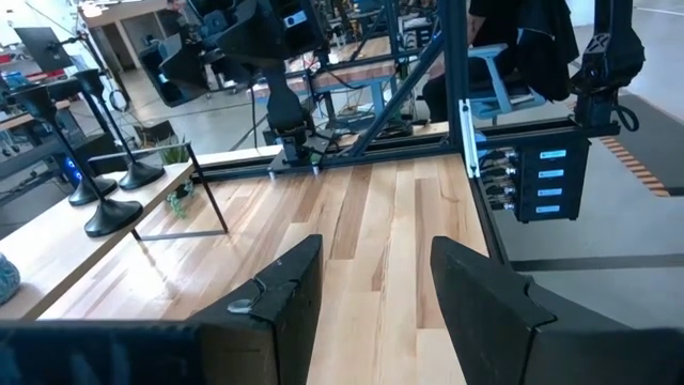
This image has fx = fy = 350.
far object point (584, 55) vs point (485, 96) = point (485, 96)
excess range of point (21, 142) relative to point (313, 61) = 4 ft
d(point (545, 18), point (613, 259)) = 4 ft
point (545, 18) observed depth = 6 ft
direct distance point (21, 142)–point (584, 55) = 15 ft
